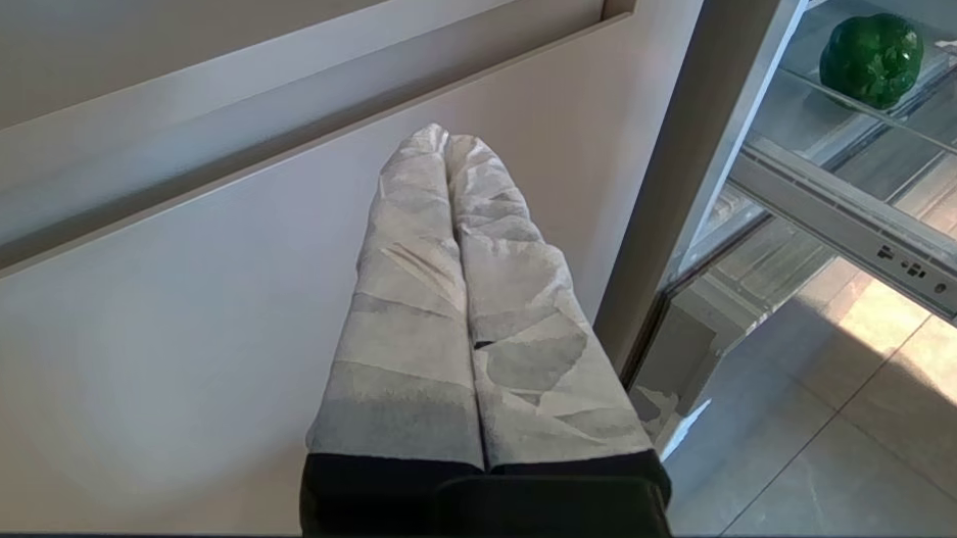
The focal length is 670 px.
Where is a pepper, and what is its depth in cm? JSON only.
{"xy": [870, 60], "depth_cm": 58.4}
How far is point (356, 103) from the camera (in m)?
0.251
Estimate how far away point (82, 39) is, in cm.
20.3
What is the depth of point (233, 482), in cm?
34.1
